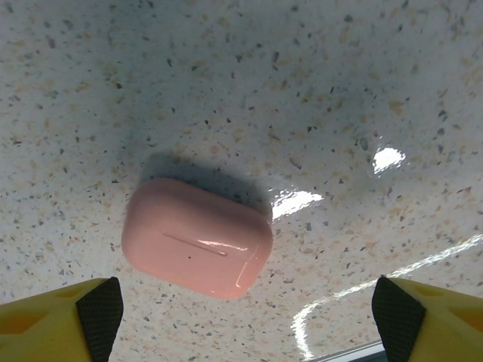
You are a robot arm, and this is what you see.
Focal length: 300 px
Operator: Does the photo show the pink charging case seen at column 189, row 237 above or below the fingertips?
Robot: above
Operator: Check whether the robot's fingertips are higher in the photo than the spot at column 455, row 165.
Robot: no
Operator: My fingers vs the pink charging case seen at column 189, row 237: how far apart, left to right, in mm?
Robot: 22 millimeters left
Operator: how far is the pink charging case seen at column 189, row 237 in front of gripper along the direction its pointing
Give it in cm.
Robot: 2.4 centimeters
